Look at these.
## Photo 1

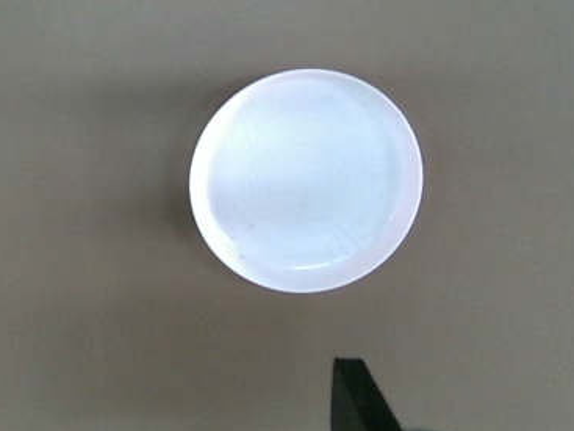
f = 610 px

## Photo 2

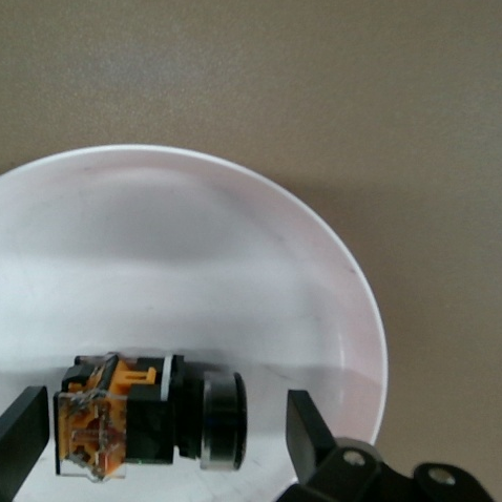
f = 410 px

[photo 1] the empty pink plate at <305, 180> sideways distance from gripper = right 101 millimeters
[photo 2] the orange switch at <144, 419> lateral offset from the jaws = left 8 millimeters
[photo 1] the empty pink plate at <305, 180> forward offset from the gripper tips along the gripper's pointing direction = 336 millimeters
